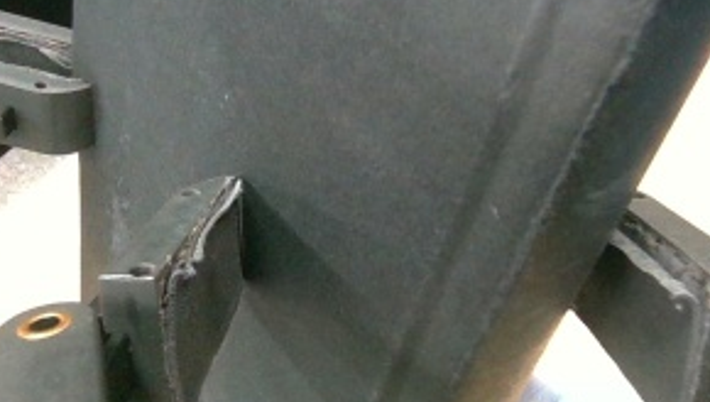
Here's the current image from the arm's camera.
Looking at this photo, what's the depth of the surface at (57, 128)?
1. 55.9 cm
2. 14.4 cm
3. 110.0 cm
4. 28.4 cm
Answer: 2. 14.4 cm
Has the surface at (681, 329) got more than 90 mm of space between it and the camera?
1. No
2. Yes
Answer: 1. No
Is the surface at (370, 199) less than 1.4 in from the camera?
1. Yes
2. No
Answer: 2. No
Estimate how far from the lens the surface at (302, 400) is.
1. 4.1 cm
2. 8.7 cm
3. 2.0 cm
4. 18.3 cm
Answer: 2. 8.7 cm
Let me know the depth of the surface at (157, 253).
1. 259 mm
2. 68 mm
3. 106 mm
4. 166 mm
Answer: 2. 68 mm
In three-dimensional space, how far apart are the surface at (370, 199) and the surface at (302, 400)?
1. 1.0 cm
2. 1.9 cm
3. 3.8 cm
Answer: 3. 3.8 cm
